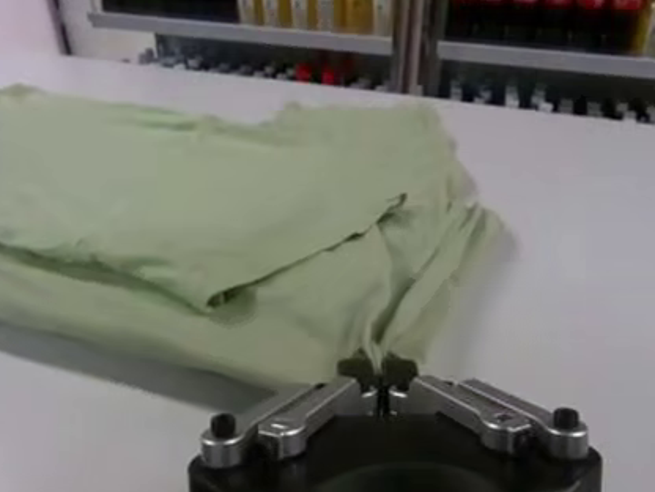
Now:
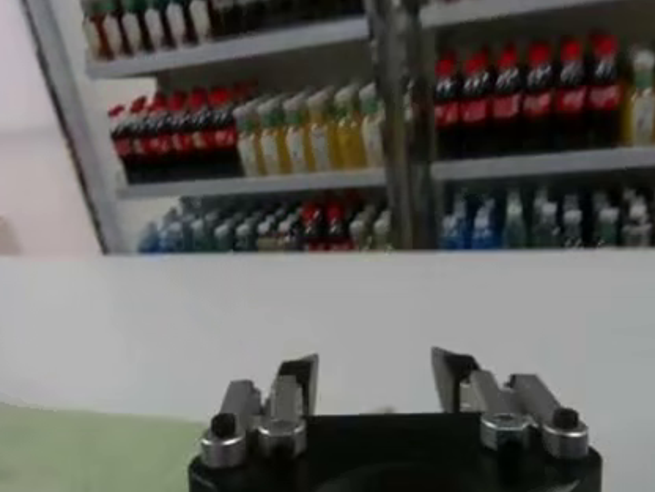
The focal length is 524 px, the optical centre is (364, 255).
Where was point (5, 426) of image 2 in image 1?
[43, 187]
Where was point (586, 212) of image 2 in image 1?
hidden
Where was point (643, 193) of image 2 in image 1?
[635, 108]
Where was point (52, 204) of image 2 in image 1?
[3, 25]
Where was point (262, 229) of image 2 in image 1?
hidden
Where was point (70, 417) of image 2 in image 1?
[112, 187]
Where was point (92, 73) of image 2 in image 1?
out of view
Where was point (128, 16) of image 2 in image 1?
out of view
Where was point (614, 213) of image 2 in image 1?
hidden
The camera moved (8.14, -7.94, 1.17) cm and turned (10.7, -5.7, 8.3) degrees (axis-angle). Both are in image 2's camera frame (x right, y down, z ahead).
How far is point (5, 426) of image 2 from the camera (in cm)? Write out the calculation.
Match in image 1: (43, 187)
Lens distortion: small
Corrected for the turn = (43, 187) rotated by (-10.7, 5.7, -8.3) degrees = (111, 327)
Shift in x = 111 − 5 = 106 px
Pixels from centre = 111 − 364 = -253 px
Depth = (focal length × move right − pixels from centre × move ahead) ÷ shift = (524 × 8.14 − (-253) × 1.17) ÷ 106 = (4265.36 − (-296.01)) ÷ 106 = 4561.37 ÷ 106 = 43.0 cm
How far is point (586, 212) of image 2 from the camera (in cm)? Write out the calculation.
Match in image 1: hidden, so can't triangulate
Estimated depth ≈ 133.4 cm
